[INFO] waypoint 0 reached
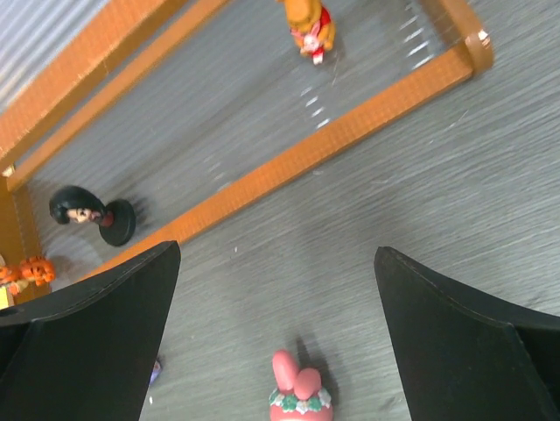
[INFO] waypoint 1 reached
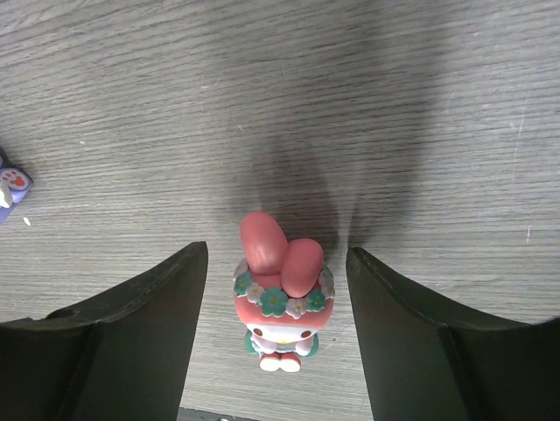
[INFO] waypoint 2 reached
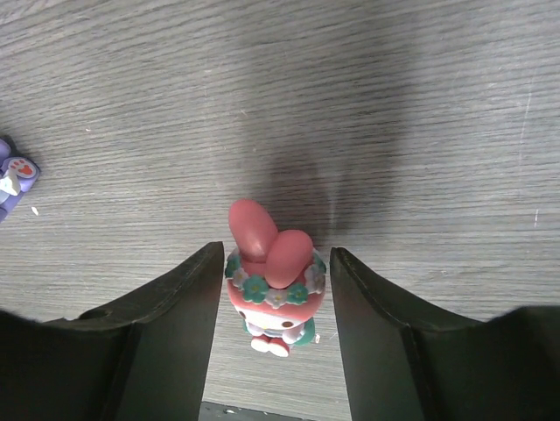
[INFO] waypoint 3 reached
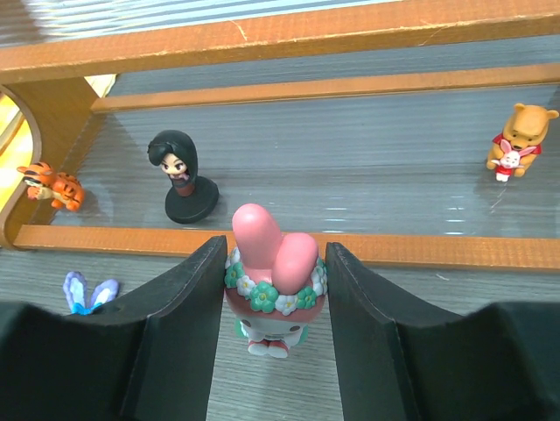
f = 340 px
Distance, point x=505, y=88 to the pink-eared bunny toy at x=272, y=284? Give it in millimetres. Estimated: 285 mm.
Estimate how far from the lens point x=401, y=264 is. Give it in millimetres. It's roughly 224 mm from the lens.
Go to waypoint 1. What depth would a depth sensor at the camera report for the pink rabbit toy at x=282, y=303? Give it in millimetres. 127 mm, roughly.
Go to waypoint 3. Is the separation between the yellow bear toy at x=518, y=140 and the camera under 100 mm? no
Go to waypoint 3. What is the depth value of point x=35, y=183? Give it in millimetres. Approximately 272 mm.
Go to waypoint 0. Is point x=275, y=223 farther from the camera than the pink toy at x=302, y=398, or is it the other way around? Farther: point x=275, y=223
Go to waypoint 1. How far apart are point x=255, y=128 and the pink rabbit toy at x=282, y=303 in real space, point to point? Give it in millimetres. They're about 67 mm apart.
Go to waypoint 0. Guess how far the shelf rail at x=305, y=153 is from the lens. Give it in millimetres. Maybe 245 mm.
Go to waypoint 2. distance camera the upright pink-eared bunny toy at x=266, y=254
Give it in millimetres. I'd say 128 mm.
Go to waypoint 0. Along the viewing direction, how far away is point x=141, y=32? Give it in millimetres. 141 mm, roughly.
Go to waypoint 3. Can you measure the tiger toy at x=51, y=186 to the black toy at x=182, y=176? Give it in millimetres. 114 mm
